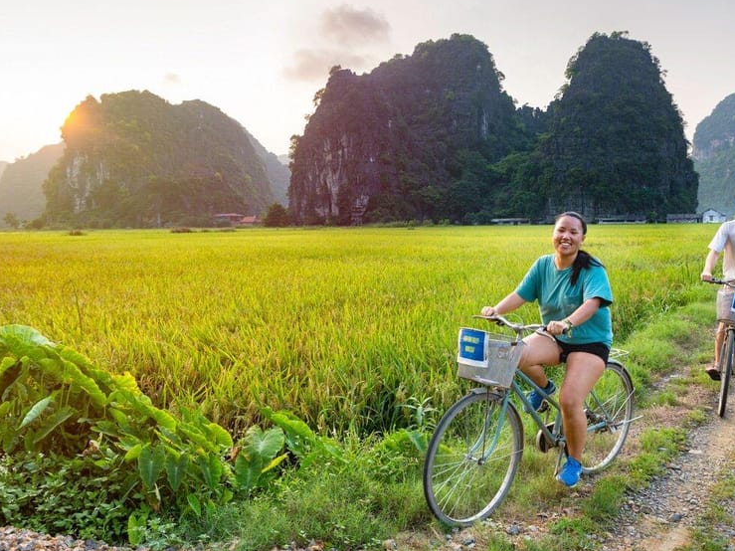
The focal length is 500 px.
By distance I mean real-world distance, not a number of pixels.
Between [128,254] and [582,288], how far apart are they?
12601 millimetres

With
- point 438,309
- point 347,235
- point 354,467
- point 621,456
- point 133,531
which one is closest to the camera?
point 133,531

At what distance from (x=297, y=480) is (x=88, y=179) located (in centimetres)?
8935

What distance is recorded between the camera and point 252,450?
2416 mm

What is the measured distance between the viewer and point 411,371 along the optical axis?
12.3 ft

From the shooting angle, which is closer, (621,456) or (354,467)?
(354,467)

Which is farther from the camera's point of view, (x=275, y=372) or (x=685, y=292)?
(x=685, y=292)

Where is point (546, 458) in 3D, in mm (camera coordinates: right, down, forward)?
(1021, 1036, 2836)

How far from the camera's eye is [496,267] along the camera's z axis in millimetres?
9350

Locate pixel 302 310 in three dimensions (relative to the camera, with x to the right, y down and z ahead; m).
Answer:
(-0.71, 0.39, 5.65)

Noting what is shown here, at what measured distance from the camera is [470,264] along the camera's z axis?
1010cm

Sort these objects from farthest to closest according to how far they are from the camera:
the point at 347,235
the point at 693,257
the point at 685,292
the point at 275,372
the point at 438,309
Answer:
the point at 347,235
the point at 693,257
the point at 685,292
the point at 438,309
the point at 275,372

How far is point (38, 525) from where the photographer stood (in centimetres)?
205

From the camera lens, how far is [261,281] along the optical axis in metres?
7.93

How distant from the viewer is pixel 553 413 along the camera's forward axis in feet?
9.82

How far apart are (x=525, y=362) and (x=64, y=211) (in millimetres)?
29703

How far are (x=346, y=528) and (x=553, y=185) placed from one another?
6610 centimetres

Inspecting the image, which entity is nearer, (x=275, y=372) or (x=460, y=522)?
(x=460, y=522)

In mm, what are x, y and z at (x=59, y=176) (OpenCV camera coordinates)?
(-25388, -8230, 42783)

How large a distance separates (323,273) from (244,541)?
7.07 meters

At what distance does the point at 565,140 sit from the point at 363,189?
29902mm

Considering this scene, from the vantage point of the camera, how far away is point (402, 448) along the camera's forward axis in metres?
2.80

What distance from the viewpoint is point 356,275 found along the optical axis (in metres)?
8.39
